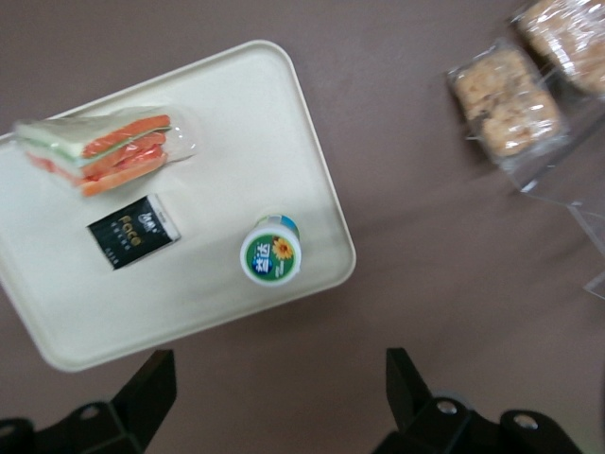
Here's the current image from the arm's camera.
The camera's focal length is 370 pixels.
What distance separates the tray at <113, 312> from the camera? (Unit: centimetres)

41.7 centimetres

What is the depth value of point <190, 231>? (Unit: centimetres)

40.0 centimetres

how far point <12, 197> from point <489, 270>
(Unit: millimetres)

533 millimetres

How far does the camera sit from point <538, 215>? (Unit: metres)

0.403 metres

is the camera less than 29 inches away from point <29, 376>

Yes

